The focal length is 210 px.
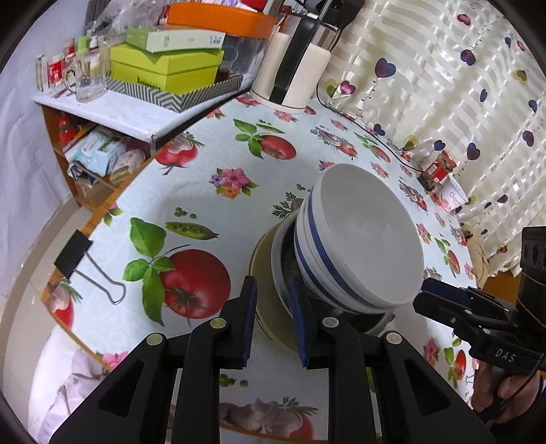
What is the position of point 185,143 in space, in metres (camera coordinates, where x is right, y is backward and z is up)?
(-0.123, -0.266, 0.124)

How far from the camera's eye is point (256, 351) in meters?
0.162

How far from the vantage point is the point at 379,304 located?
0.336 ft

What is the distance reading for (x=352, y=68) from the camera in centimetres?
45.7

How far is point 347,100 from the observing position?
0.541 meters

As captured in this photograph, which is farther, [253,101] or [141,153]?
[141,153]

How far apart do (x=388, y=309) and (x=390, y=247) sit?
1.73 inches

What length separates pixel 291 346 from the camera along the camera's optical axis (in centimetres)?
14.5

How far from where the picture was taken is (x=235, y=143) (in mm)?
301

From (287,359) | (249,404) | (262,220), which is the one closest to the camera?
(249,404)

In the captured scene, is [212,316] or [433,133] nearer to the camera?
[212,316]

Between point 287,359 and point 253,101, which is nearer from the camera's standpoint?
point 287,359

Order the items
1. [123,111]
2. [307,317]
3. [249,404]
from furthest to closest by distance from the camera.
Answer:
[123,111], [249,404], [307,317]

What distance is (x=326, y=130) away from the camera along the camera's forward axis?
44.0 centimetres

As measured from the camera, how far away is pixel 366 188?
0.147 metres

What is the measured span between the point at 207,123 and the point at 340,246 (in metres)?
0.307

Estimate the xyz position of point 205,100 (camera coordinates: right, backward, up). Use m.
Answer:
(-0.133, -0.351, 0.260)

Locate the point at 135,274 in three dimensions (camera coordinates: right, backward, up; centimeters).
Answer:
(-12.5, -16.2, -4.1)

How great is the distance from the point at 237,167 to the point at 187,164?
6.8 centimetres

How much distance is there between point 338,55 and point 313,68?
0.555ft

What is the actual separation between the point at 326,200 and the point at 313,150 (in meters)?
0.282

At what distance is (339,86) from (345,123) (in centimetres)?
14.1

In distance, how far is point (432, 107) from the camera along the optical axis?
0.430 meters
